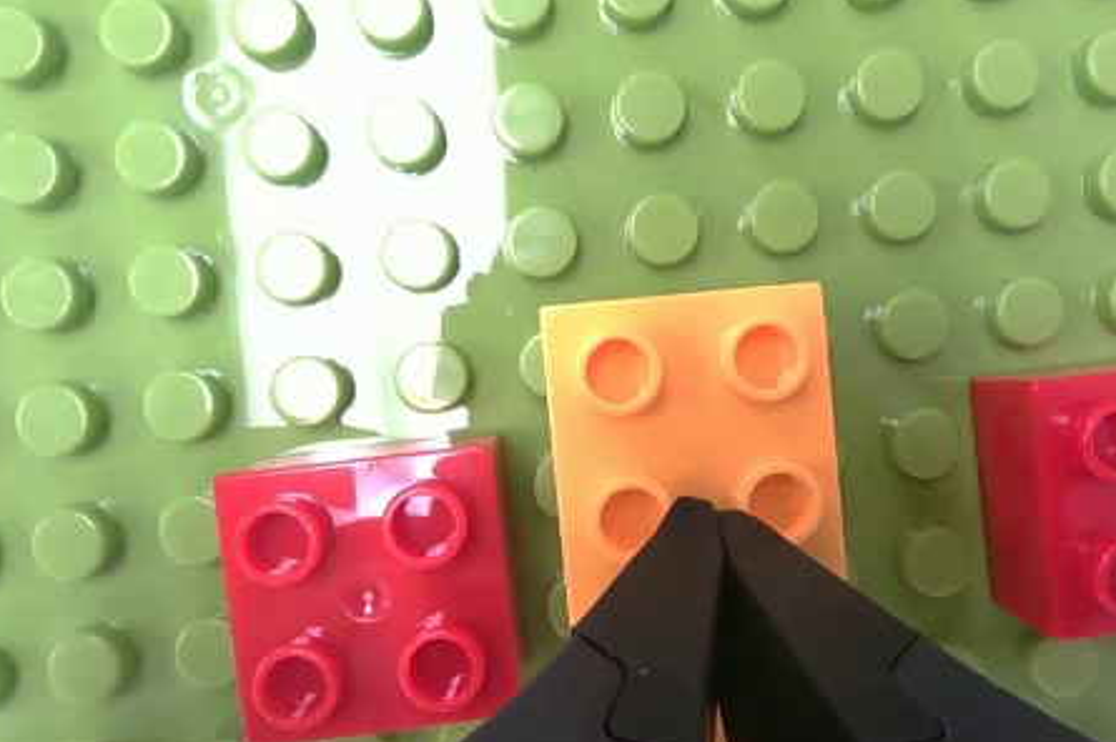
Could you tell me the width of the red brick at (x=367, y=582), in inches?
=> About 1.1 in
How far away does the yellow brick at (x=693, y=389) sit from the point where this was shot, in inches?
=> About 4.0 in
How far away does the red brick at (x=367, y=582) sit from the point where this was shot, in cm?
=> About 9.8 cm
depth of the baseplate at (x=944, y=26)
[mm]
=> About 114 mm
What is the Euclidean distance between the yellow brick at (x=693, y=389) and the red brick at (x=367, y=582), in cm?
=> About 3.8 cm
